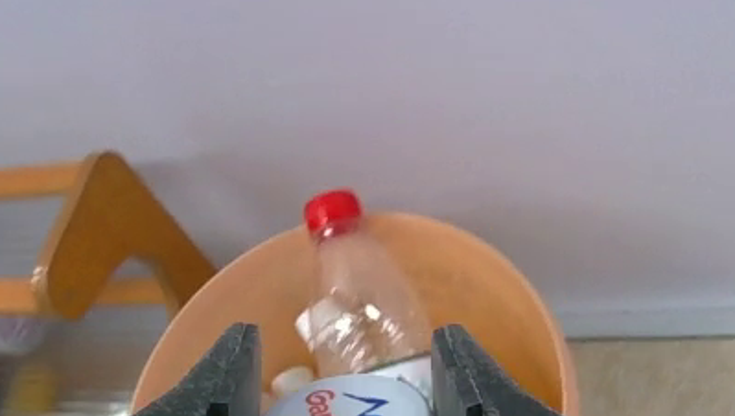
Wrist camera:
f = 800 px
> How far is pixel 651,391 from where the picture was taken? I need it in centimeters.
Approx. 59.3 centimeters
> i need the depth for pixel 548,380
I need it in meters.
Approx. 0.371 meters
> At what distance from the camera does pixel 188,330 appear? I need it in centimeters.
Approx. 45.1 centimeters
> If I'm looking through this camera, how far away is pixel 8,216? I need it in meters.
Approx. 0.502 meters
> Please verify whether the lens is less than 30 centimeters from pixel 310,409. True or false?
True
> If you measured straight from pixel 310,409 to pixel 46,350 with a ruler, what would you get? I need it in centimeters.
Approx. 53.9 centimeters
